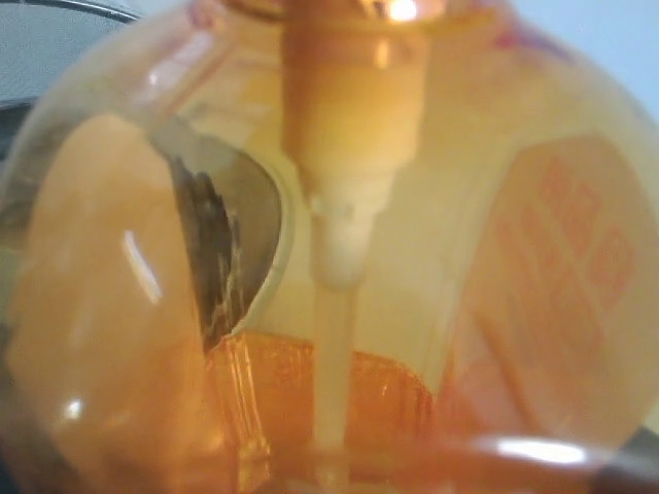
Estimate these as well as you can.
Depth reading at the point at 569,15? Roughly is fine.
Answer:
41 centimetres
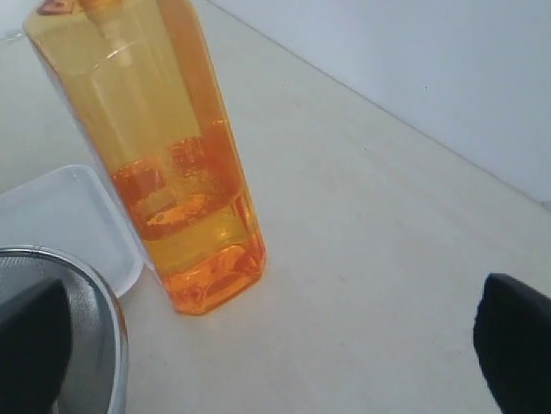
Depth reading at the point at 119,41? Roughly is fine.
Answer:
22 centimetres
